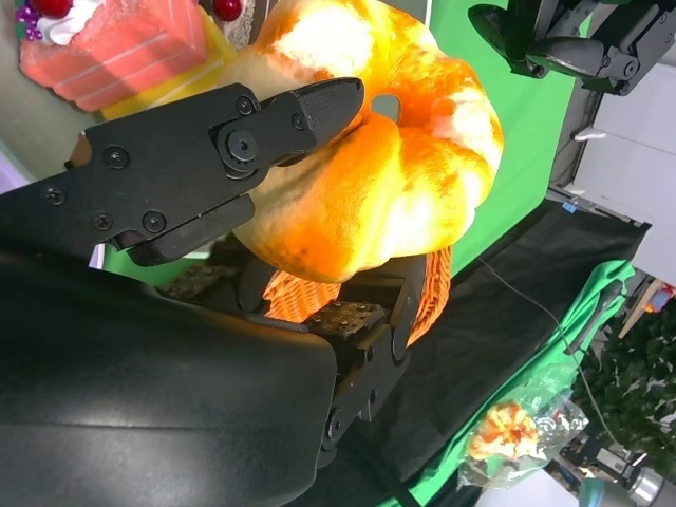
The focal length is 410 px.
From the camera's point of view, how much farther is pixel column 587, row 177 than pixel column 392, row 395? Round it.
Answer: 1.6m.
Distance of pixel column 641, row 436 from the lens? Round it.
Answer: 3.3m.
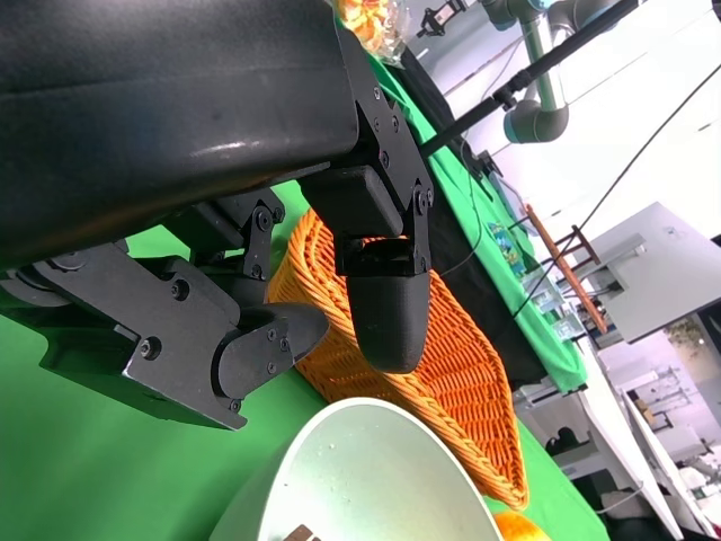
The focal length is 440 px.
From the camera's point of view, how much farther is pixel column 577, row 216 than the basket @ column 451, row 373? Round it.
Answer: 1.4m.
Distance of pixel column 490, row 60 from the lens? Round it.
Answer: 1.6m.
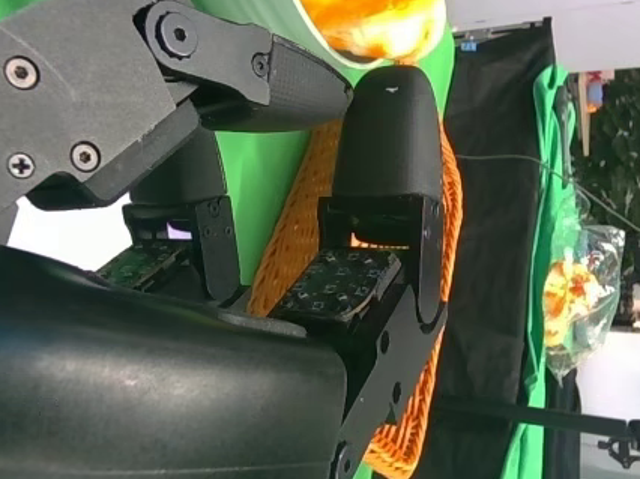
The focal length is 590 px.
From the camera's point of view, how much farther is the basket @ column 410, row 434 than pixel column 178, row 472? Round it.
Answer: 0.4m.
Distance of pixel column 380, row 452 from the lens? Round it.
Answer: 0.4m.
